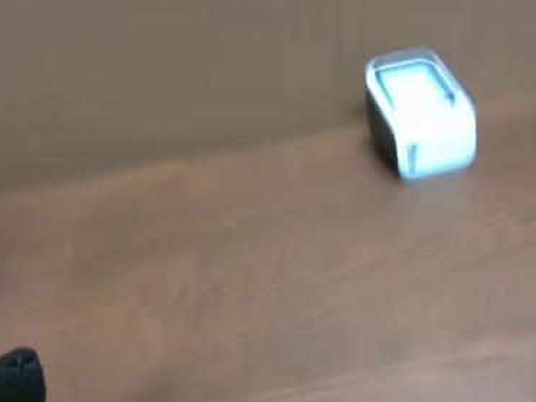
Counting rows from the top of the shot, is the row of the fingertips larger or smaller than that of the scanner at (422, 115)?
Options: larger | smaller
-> larger
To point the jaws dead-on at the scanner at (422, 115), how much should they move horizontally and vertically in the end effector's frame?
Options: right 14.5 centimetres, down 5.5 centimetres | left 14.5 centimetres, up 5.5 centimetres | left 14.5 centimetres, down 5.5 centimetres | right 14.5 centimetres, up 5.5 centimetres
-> right 14.5 centimetres, down 5.5 centimetres
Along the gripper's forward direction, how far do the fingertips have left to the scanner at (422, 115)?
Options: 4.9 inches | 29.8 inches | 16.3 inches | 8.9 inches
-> 16.3 inches
